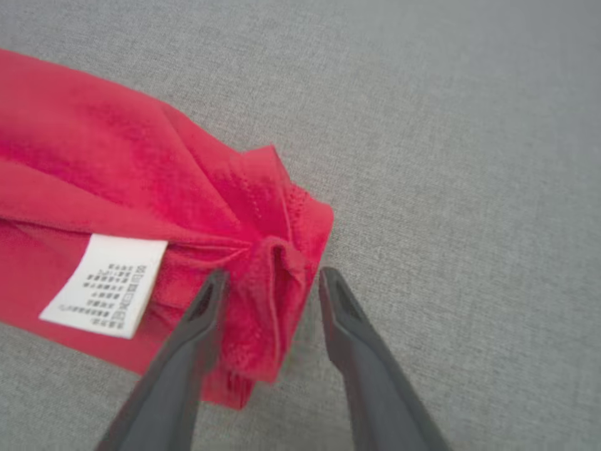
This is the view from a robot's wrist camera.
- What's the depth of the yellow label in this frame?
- no yellow label visible
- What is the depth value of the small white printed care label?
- about 3.4in
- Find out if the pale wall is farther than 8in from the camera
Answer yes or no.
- not in the image
